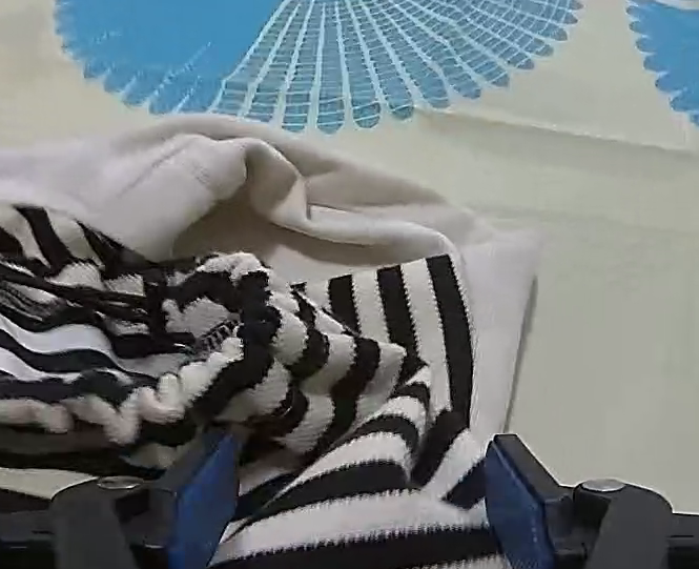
(1) How far is the spot at (x=106, y=110) away from the spot at (x=58, y=218) in cm? Leave out the unit.
Solution: 12.8
(2) Estimate the distance that separates the spot at (x=402, y=2) and the spot at (x=600, y=411). (Unit: cm) Leave out the unit.
Solution: 22.3
(3) Which is farther out, the spot at (x=58, y=218) or the spot at (x=176, y=112)?
Solution: spot at (x=176, y=112)
(4) Next, the distance between the spot at (x=689, y=9) and the spot at (x=152, y=92). (Unit: cm) Leave out the unit.
Solution: 27.1
